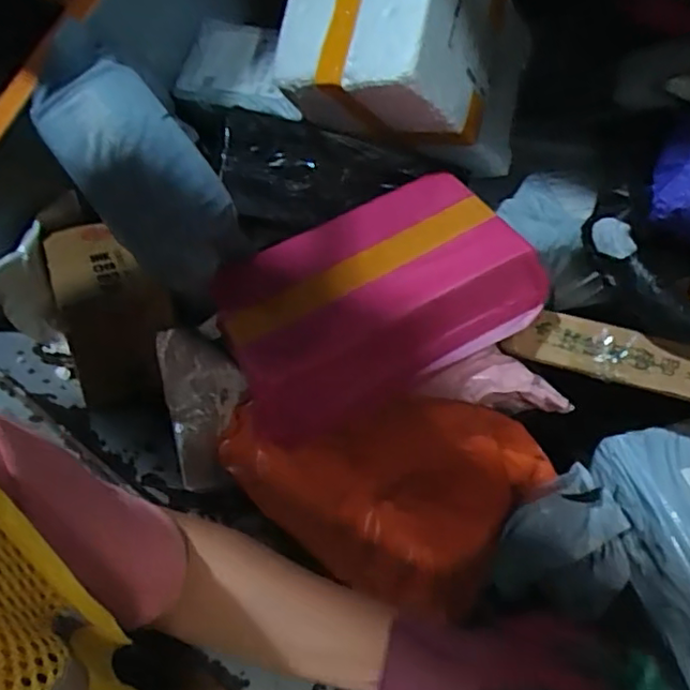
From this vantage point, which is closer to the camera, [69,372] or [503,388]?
[503,388]

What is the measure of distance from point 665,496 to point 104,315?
0.579m

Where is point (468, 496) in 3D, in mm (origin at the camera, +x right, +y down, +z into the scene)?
(114, 140, 617)

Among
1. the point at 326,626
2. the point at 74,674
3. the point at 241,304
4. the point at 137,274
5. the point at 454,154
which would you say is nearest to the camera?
the point at 74,674

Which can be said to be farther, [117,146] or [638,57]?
[638,57]

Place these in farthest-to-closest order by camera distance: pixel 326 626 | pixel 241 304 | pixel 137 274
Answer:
pixel 137 274 → pixel 241 304 → pixel 326 626

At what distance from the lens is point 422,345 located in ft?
1.980

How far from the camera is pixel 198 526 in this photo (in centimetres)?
46.9

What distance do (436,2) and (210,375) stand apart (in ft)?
1.391

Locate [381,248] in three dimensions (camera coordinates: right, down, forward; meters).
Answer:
(0.035, -0.092, 0.634)

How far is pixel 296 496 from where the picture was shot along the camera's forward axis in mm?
640

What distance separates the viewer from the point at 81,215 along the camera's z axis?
0.817 meters

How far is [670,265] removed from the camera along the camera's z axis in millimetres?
652

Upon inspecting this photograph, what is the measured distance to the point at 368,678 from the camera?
43.6 centimetres

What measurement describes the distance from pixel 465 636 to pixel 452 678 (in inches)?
1.04

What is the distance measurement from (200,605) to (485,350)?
357mm

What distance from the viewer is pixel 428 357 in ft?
2.014

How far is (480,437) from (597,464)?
119 mm

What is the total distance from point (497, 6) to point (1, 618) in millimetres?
691

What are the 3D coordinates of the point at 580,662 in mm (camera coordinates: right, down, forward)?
(147, 198, 418)

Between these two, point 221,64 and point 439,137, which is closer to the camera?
point 439,137

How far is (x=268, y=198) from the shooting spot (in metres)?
0.748

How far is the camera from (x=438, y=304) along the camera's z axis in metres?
0.593
